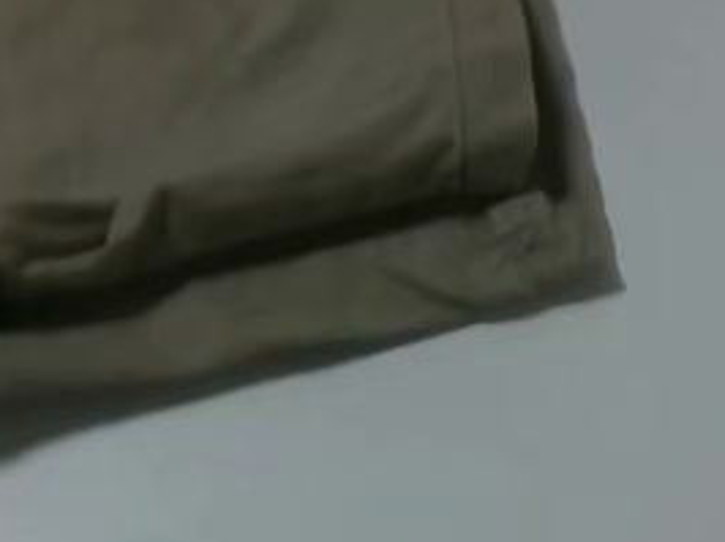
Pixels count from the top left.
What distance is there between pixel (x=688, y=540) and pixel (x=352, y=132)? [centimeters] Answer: 15.4 centimeters
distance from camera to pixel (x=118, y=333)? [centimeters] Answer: 46.7 centimeters
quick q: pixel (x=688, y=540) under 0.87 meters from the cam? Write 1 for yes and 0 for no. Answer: 1
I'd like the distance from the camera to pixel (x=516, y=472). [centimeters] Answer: 44.5 centimeters
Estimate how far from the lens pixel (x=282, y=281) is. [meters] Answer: 0.482 meters
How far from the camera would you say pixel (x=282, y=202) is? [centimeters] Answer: 48.0 centimeters
